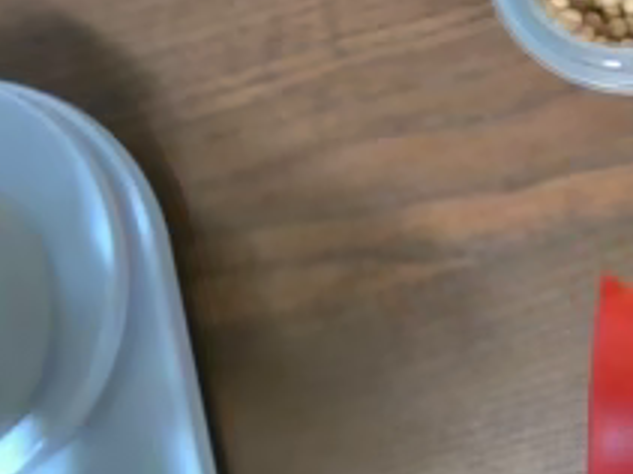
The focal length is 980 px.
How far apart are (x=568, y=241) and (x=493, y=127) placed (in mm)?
47

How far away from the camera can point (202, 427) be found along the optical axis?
1.097 ft

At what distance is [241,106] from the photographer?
0.364m

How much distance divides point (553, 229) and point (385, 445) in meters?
0.091

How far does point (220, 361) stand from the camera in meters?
0.351

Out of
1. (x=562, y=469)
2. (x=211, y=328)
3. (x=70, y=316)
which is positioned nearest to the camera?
(x=562, y=469)

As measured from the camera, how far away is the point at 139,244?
1.112ft

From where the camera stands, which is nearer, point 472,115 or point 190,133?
point 472,115

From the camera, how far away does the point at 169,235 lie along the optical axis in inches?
14.38

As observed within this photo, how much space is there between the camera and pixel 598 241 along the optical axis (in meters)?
0.312

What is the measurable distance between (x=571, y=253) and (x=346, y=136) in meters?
0.089

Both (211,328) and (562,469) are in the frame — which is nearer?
(562,469)

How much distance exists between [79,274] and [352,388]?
0.302 feet

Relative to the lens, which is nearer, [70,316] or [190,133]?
[70,316]

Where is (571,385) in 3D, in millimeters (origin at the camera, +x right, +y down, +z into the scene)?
(83, 48, 307)

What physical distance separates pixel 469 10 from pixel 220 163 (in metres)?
0.103

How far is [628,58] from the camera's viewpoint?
245 millimetres

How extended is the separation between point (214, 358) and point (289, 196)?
0.062m

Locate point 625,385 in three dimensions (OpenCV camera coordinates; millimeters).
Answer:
(36, 17, 109)

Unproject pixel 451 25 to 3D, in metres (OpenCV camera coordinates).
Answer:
(0.048, -0.074, 0.342)

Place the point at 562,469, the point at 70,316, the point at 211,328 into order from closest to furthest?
the point at 562,469, the point at 70,316, the point at 211,328

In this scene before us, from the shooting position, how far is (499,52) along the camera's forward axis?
0.334 meters

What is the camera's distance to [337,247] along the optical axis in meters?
0.343
